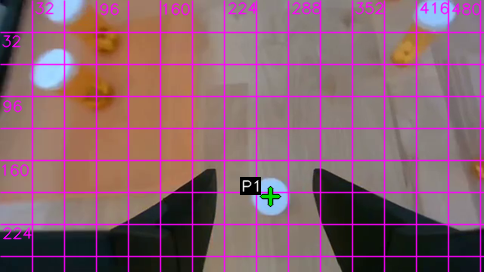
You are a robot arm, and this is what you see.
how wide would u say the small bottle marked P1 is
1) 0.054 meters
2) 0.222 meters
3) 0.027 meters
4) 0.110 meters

3

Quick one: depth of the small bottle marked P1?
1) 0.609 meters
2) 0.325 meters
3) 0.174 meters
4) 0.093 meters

3

